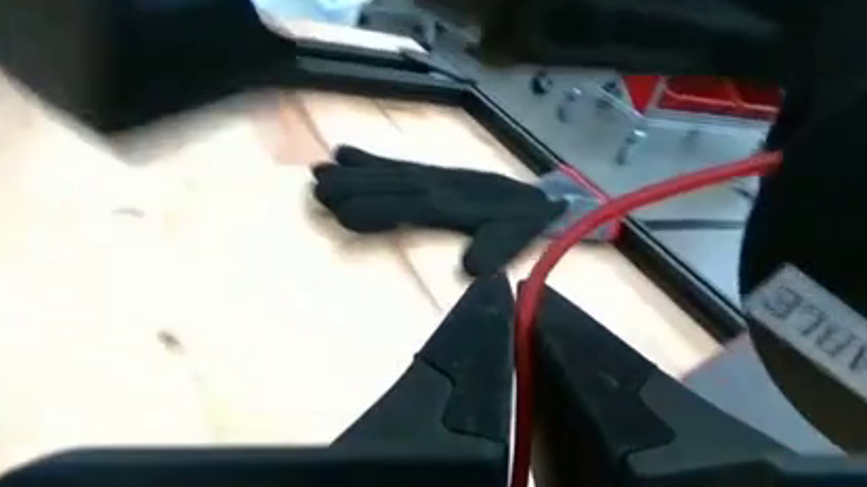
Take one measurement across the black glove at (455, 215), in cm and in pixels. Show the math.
True size ≈ 14.7 cm
Endpoints: (314, 168), (533, 241)
Size in the image = √((533 − 314)² + (241 − 168)²) = 231 px
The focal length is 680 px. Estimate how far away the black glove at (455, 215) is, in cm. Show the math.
Distance from the camera = focal length × true size ÷ size in the image = 680 × 14.7 ÷ 231 = 43.3 cm
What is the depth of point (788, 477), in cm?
3.7
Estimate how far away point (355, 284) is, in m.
0.356
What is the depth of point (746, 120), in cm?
338.2
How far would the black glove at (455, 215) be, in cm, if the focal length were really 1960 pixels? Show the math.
Distance from the camera = focal length × true size ÷ size in the image = 1960 × 14.7 ÷ 231 = 124.7 cm
